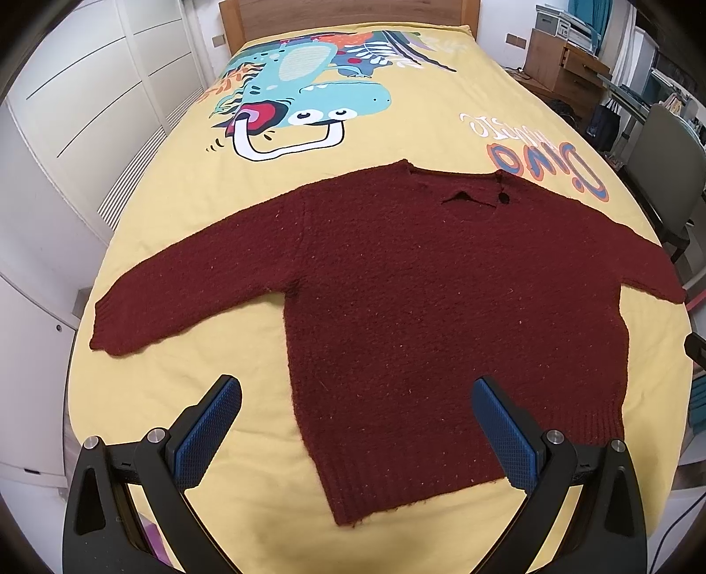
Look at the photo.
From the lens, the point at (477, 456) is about 22.2 centimeters away.
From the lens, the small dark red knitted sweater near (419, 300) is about 30.1 centimeters away.
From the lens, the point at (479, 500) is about 19.9 centimeters away.
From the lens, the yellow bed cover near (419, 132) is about 46.3 centimeters away.
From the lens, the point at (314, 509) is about 20.9 centimeters away.
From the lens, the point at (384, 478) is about 22.1 centimeters away.
